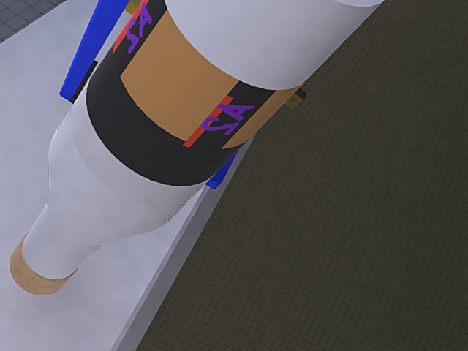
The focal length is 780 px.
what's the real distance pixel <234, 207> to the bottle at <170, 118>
121.6 centimetres
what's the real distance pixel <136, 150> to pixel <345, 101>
139.4 centimetres
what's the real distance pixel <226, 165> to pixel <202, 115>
7.2 centimetres
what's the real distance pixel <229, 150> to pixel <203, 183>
2.8 centimetres
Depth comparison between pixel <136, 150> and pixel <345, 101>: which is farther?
pixel <345, 101>
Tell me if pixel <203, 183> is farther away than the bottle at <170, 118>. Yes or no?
yes
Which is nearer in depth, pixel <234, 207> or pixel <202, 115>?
pixel <202, 115>
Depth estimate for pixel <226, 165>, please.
32.2 centimetres
